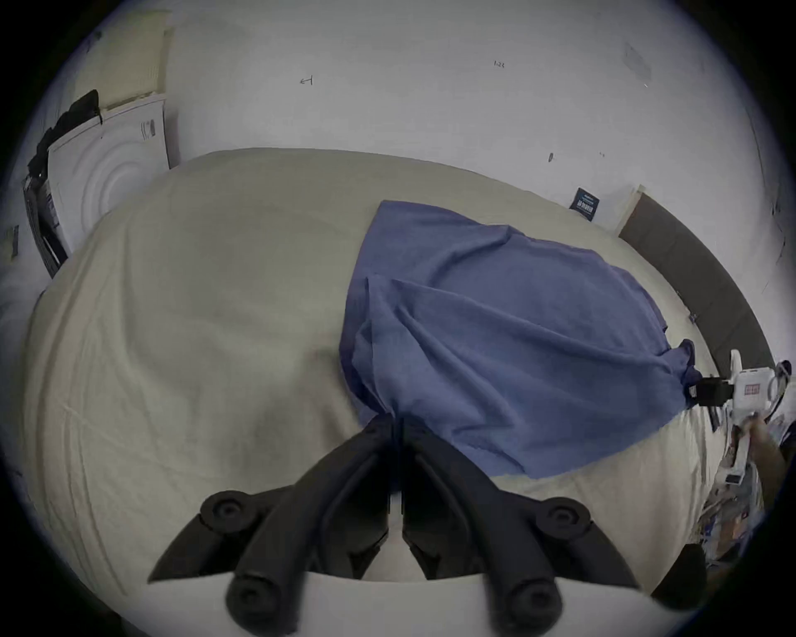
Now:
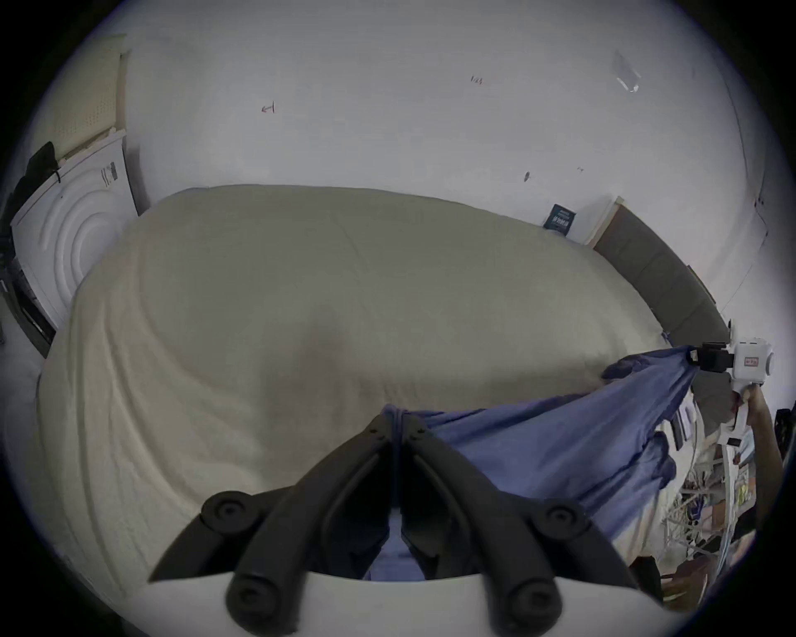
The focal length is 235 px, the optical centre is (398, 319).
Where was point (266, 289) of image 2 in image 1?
[296, 195]
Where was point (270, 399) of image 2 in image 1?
[281, 262]
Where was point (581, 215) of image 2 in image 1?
[604, 202]
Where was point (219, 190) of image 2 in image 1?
[252, 150]
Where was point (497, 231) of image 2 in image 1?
[523, 197]
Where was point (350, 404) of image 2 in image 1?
[375, 272]
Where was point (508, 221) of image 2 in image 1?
[534, 195]
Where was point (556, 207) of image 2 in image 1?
[580, 191]
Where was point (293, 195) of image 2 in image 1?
[325, 152]
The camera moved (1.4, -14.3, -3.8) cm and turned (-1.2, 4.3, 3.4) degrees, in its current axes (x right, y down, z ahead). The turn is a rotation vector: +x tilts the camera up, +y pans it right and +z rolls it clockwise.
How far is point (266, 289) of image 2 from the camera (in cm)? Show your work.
Match in image 1: (296, 195)
Lens distortion: too large to triangulate
Depth ≈ 33.3 cm
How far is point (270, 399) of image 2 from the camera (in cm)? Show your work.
Match in image 1: (281, 262)
Lens distortion: too large to triangulate
Depth ≈ 23.2 cm
